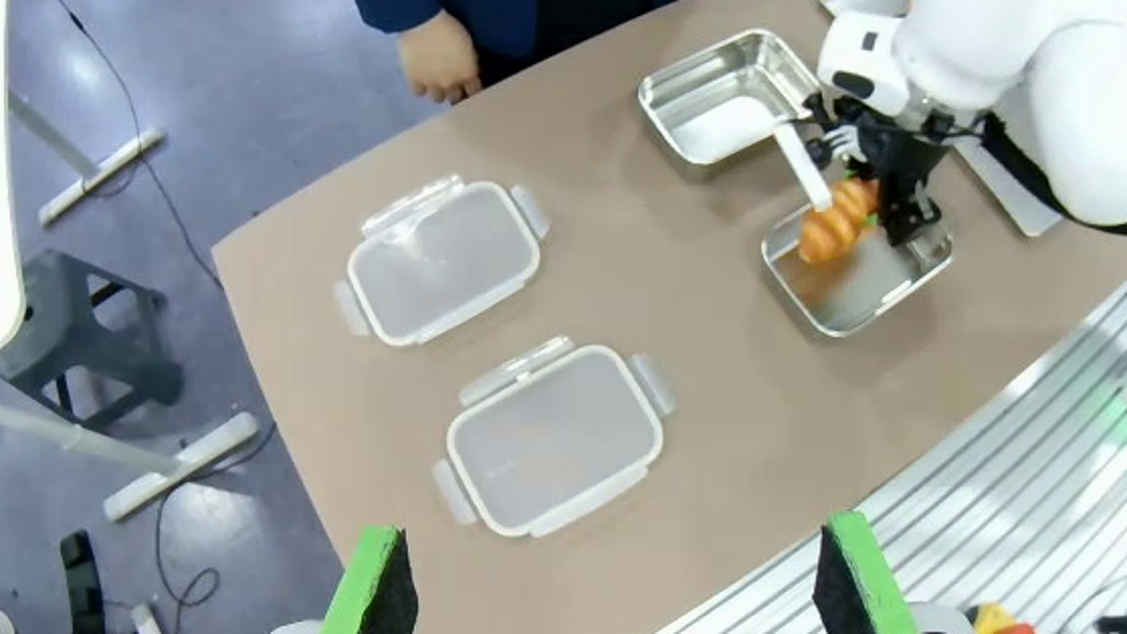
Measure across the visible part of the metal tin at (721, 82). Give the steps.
Actual span ≈ 12.0 cm
Opposite edges: (703, 50), (757, 142)
Span in pixels = √((757 - 703)² + (142 - 50)²) = 107 px
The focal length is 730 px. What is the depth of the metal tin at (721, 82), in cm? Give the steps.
Depth = focal length · actual span / span in pixels = 730 · 12.0 / 107 = 81.9 cm
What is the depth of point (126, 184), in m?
1.798
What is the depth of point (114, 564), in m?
1.460
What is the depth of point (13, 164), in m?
1.849
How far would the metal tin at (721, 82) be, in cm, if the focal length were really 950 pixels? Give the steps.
Depth = focal length · actual span / span in pixels = 950 · 12.0 / 107 = 106.5 cm
